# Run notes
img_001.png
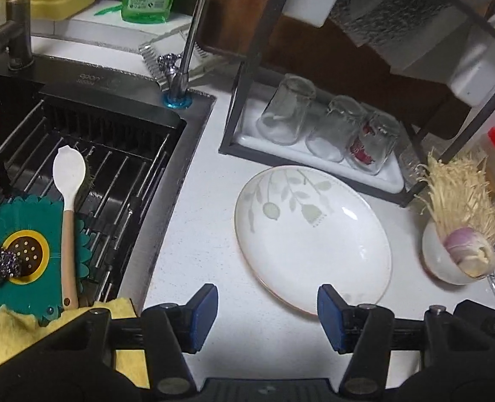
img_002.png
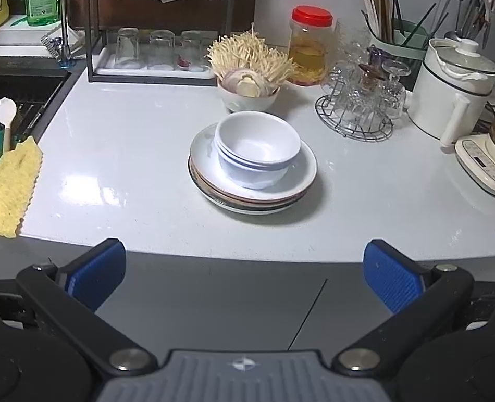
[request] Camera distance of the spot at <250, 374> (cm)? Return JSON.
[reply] {"value_cm": 6.0}
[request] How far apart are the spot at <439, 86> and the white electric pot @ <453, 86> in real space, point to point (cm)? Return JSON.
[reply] {"value_cm": 3.1}
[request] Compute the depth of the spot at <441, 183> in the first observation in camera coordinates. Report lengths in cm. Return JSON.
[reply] {"value_cm": 34.5}
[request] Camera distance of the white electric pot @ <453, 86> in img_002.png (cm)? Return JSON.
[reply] {"value_cm": 68.6}
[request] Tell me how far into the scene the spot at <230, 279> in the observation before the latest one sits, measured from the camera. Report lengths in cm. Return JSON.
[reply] {"value_cm": 29.9}
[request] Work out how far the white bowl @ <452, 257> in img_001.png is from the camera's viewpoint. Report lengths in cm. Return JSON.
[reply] {"value_cm": 31.9}
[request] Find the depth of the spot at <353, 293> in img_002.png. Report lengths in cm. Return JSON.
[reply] {"value_cm": 56.1}
